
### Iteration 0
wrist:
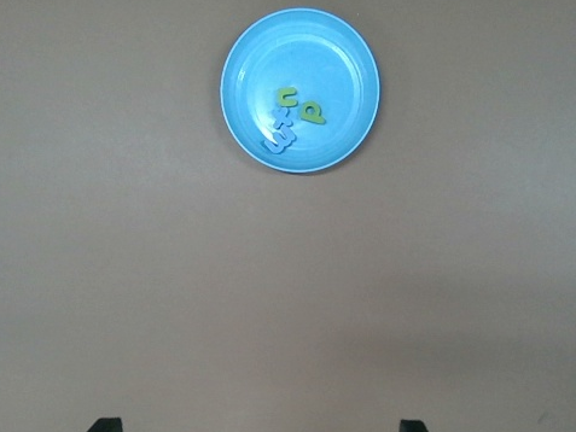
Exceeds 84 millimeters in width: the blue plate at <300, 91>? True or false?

True.


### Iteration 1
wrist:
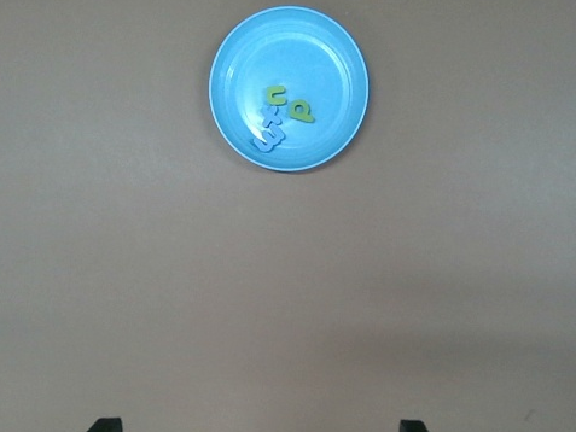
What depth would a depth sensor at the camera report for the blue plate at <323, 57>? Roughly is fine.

About 592 millimeters.

